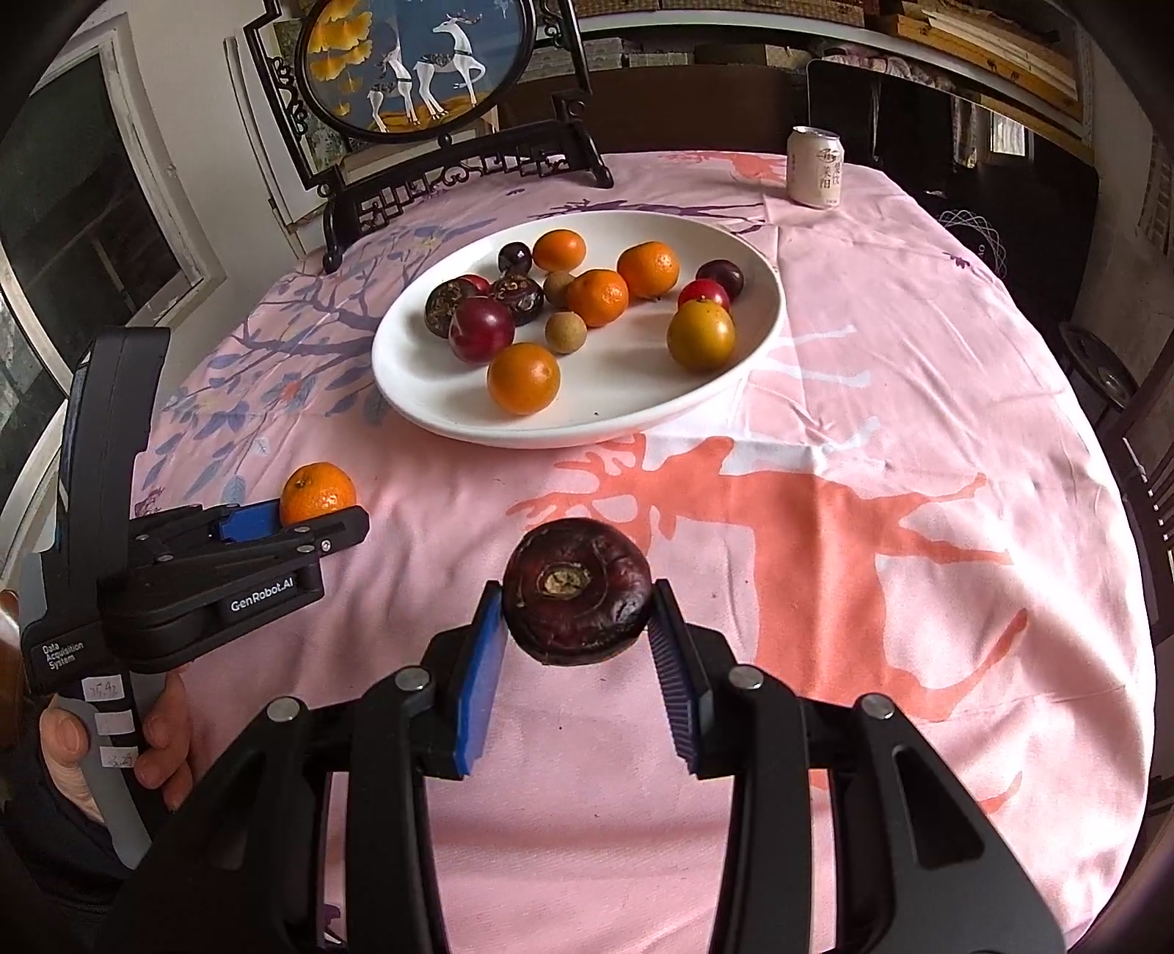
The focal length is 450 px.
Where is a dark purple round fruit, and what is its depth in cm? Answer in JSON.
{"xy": [577, 599], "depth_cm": 10.8}
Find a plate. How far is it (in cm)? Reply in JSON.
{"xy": [630, 425], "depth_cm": 18.0}
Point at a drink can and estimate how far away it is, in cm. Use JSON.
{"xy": [815, 167], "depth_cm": 34.1}
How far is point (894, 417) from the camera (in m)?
0.197
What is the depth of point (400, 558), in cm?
19.9
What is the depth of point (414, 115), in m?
0.406
